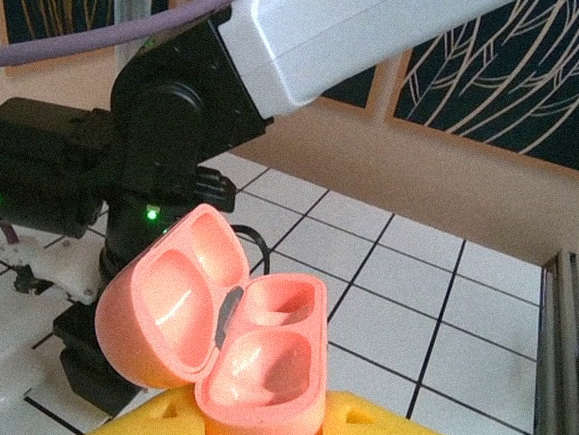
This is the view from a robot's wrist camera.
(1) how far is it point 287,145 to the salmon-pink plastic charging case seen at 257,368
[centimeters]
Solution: 73.4 centimetres
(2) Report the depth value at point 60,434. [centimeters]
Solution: 33.8 centimetres
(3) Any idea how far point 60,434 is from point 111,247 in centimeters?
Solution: 16.4 centimetres
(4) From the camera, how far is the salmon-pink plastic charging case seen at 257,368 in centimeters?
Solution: 8.9 centimetres
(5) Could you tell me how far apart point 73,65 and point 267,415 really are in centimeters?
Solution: 79.4 centimetres
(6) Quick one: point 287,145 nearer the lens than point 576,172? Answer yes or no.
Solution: No
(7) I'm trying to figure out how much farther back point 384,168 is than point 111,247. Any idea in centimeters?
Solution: 48.0 centimetres
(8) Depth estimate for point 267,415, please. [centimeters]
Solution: 7.2 centimetres
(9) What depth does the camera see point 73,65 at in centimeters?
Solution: 74.4 centimetres
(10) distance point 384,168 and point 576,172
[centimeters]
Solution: 24.7 centimetres
